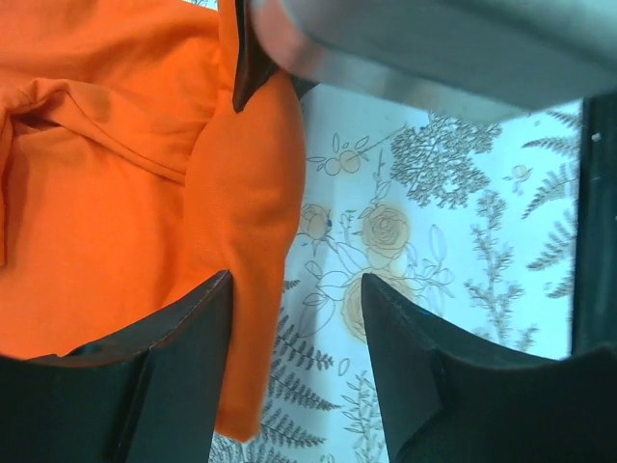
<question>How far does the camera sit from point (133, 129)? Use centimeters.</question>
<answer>Roughly 18.4 centimeters.</answer>
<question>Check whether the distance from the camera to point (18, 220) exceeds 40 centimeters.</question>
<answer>No.</answer>
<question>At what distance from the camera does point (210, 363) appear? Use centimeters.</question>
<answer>Roughly 11.1 centimeters.</answer>
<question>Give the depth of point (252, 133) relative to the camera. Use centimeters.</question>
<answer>Roughly 15.1 centimeters.</answer>
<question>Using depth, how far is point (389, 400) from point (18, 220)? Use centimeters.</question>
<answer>Roughly 18.4 centimeters.</answer>
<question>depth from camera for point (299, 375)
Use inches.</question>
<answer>Roughly 7.6 inches.</answer>
